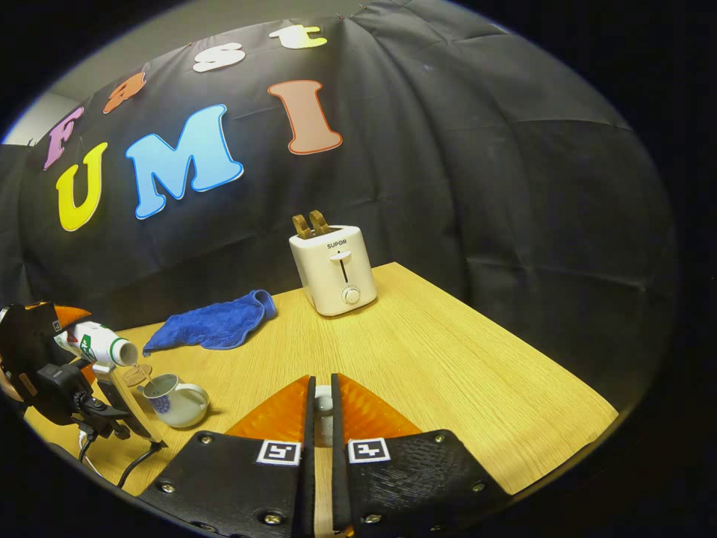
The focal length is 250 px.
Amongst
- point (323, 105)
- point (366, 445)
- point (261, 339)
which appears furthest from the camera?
point (323, 105)

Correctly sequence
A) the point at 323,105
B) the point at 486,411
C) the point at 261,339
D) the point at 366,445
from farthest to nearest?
the point at 323,105 → the point at 261,339 → the point at 486,411 → the point at 366,445

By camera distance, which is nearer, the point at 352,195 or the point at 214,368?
the point at 214,368

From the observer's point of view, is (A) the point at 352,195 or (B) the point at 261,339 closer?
(B) the point at 261,339

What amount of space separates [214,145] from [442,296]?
2.324 ft

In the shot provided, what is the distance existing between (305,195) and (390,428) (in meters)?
0.643

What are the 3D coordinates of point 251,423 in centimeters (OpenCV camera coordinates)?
(-4.3, 7.6, 7.5)

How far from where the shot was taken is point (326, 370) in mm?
278

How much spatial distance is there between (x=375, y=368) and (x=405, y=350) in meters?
0.049

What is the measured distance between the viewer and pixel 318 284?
1.362 feet

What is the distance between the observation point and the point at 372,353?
0.974 feet

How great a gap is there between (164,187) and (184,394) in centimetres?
63.6

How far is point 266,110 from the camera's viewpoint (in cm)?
52.1

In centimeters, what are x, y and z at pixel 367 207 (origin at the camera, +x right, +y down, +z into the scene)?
(3.2, -20.3, 67.9)

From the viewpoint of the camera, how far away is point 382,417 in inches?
3.59

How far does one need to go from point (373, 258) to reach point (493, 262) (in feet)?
1.147

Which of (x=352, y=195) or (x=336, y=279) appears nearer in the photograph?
(x=336, y=279)

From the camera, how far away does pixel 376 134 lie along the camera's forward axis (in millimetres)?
619

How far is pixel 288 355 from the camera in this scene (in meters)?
0.334

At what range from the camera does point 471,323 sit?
30.7cm

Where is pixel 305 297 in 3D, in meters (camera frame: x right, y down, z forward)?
(-0.131, 0.080, 0.586)

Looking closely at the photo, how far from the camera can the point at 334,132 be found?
604 millimetres

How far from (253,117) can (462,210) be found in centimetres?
63.9
